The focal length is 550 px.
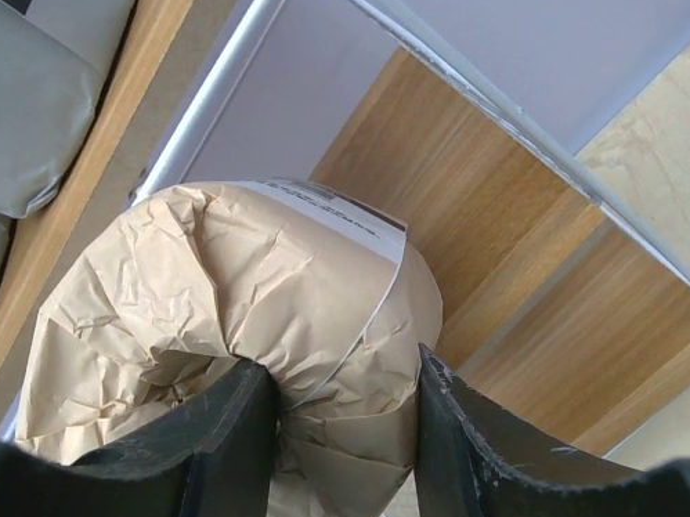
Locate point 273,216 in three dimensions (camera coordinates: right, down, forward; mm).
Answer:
(-17, -10, 126)

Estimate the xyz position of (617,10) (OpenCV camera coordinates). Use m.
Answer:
(0.217, -0.197, 0.440)

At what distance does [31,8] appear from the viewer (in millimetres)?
144

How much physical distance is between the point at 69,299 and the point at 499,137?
0.20 m

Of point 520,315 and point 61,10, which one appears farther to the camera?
point 520,315

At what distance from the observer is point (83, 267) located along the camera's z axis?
129 millimetres

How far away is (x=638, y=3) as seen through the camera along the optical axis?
441mm

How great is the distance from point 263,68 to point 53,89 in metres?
0.25

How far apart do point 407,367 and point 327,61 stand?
1.059 ft

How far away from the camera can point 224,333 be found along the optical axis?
0.12m

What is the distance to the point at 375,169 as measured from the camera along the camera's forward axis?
32.1cm

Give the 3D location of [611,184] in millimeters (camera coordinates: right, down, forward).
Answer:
(235, -65, 480)

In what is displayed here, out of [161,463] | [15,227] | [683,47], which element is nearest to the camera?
[161,463]

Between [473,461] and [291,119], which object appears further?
[291,119]

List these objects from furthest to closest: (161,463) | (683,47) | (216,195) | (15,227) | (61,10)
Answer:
1. (683,47)
2. (15,227)
3. (61,10)
4. (216,195)
5. (161,463)

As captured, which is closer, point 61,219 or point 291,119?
point 61,219

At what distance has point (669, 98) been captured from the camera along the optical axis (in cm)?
46.6

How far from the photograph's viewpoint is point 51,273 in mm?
149

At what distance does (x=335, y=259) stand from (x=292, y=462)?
0.05m

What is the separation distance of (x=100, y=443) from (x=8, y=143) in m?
0.09

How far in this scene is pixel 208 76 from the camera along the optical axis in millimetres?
133

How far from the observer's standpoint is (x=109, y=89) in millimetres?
159

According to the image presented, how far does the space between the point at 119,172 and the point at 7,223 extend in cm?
10.3
